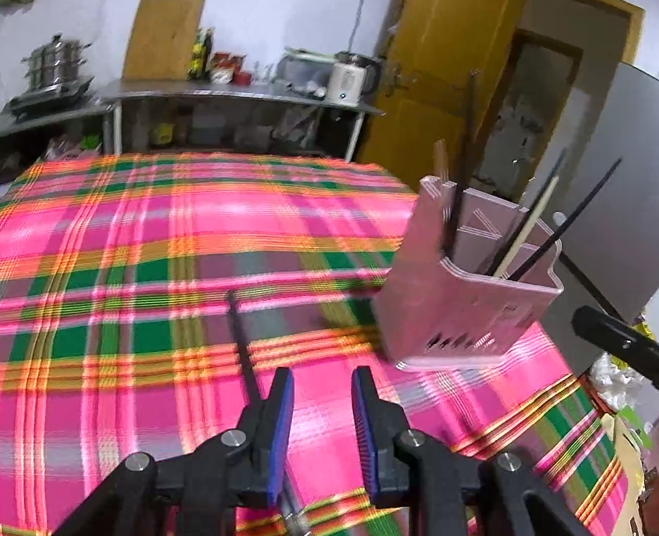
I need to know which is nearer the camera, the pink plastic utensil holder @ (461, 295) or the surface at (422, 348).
The pink plastic utensil holder @ (461, 295).

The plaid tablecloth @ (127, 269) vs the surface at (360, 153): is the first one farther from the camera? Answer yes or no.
No.

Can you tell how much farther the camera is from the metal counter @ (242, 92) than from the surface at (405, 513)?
91.7 centimetres.

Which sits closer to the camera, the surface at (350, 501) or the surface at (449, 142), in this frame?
The surface at (350, 501).

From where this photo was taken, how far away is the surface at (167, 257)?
29.8 centimetres.

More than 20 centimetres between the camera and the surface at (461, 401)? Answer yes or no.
Yes.

